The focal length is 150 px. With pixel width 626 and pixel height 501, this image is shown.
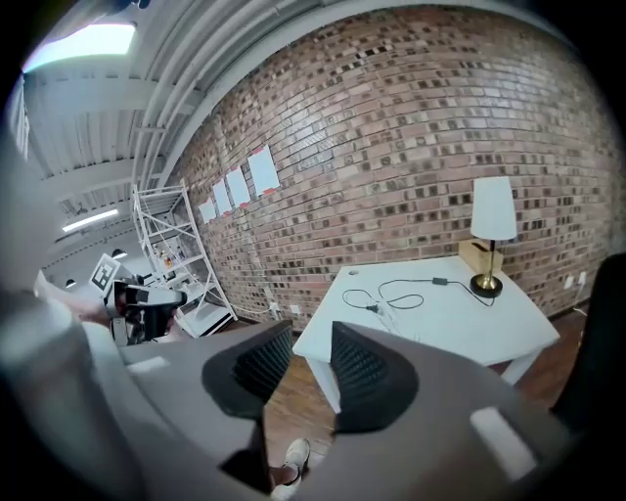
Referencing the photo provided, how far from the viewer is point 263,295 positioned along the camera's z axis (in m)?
1.380

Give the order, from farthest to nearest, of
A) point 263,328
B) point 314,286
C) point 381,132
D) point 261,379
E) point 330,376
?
point 314,286 > point 381,132 > point 330,376 > point 263,328 > point 261,379

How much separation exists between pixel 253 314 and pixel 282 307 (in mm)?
557

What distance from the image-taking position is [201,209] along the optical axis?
1.405 metres

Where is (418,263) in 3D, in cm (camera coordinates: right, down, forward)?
(55.1, 7.4, 67.0)

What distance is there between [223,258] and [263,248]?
68.8 cm

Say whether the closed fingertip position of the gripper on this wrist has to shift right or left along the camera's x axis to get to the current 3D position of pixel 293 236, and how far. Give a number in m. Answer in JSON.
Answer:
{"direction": "left", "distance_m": 0.114}

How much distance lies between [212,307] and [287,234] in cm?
196.6

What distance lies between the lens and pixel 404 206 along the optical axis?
0.656 metres

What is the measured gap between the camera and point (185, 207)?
1592 millimetres

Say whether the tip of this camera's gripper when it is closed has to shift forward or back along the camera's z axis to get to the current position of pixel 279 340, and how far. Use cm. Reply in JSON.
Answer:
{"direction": "back", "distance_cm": 2.0}

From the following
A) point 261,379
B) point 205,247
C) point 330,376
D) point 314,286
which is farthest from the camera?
point 205,247

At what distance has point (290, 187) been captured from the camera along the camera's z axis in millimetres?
881

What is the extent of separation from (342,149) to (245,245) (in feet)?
3.485

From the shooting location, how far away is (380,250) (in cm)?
78.1

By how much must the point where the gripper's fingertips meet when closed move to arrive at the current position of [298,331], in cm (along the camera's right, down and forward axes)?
(-12.0, 75.1, 123.6)

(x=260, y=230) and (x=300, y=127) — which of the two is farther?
(x=260, y=230)

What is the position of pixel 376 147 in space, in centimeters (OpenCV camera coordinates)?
(31.8, -50.5, 61.4)

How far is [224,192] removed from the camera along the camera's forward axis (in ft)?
3.780

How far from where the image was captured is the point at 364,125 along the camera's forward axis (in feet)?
1.947

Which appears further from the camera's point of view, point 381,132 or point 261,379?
point 381,132

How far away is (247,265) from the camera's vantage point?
4.365 ft

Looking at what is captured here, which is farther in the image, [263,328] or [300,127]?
[300,127]

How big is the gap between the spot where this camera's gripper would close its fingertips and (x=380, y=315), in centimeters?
42.4

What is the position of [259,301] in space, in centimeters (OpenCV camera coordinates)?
(-54.3, 54.8, 145.1)

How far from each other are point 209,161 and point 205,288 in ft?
4.656

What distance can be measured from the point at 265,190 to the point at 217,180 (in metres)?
0.605
